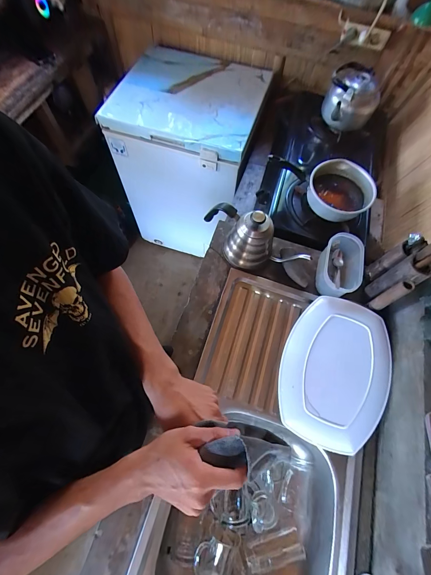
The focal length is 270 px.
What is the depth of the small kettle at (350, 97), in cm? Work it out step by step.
Endpoints: (349, 62), (349, 131)
True size: about 25.1 cm
Size in the image = 131 - 62 = 69 px
Depth = focal length * true size / size in the image = 270 * 25.1 / 69 = 98.2 cm
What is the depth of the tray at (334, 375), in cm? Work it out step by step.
Endpoints: (334, 297), (335, 453)
True size: about 36.9 cm
Size in the image = sqrt((335 - 334)^2 + (453 - 297)^2) = 156 px
Depth = focal length * true size / size in the image = 270 * 36.9 / 156 = 63.9 cm
